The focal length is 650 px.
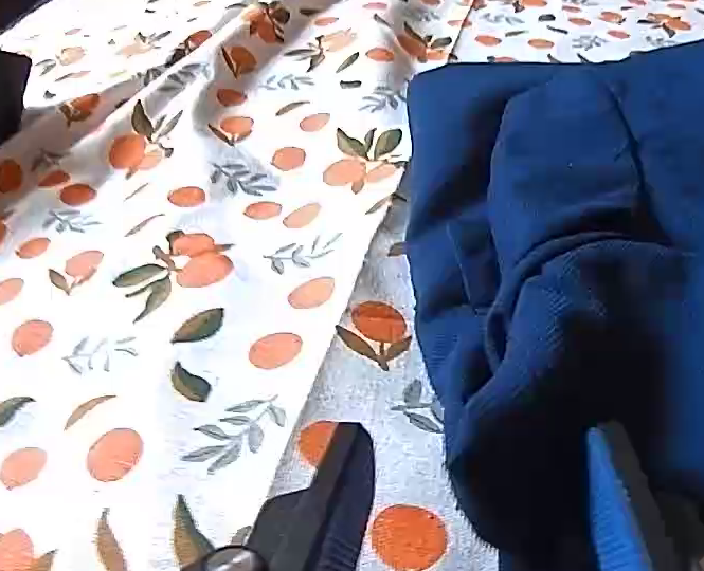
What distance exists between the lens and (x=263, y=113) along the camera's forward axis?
38.3 cm

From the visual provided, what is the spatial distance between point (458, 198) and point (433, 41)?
0.254m

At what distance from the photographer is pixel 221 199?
1.057ft

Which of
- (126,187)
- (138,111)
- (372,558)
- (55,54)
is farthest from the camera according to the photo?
(55,54)

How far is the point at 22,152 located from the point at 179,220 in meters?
0.138

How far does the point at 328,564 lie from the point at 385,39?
39.7cm

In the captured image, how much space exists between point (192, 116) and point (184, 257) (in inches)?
4.93

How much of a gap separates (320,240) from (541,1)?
37.1 centimetres

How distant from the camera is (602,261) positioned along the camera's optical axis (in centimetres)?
16.4

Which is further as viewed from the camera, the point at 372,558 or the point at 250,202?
the point at 250,202

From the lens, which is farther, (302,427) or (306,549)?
(302,427)

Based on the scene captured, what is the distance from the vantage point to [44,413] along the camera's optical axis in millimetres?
213

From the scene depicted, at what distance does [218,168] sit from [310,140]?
0.055 meters

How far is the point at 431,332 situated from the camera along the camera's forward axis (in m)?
0.197

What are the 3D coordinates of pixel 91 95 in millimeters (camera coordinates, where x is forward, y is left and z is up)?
(394, 175, 121)

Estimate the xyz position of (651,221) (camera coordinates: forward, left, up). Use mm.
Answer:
(193, -95, 21)

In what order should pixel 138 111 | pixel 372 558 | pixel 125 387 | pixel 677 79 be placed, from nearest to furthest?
pixel 372 558
pixel 125 387
pixel 677 79
pixel 138 111

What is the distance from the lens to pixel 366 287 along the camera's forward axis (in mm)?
248

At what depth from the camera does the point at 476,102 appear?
301mm

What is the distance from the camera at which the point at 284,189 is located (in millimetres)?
330

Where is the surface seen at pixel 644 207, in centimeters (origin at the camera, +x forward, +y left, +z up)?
(19.8, -9.5, 2.6)

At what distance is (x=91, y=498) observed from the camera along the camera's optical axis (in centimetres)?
18.0
